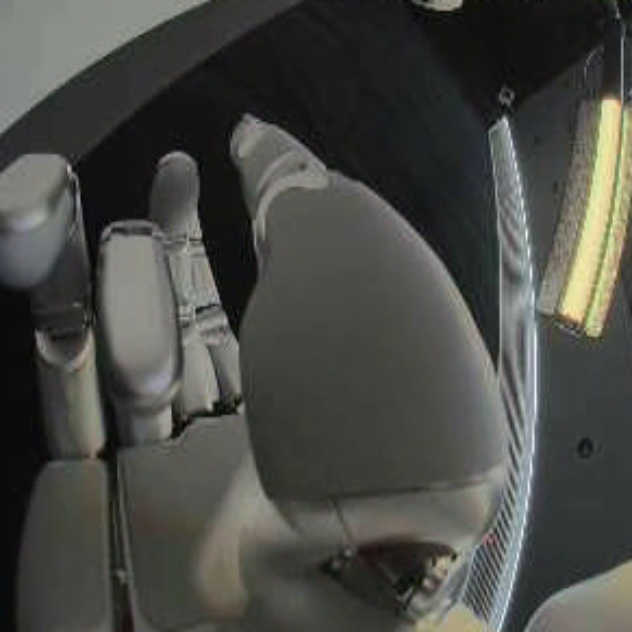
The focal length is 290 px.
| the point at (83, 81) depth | 0.155 meters. |
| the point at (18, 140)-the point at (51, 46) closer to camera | The point at (51, 46). |
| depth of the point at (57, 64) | 0.115 meters. |
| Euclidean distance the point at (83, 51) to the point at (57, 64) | 0.025 meters. |
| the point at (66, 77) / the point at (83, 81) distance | 0.029 meters. |
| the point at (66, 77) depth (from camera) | 0.131 meters. |
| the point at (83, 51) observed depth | 0.130 meters. |
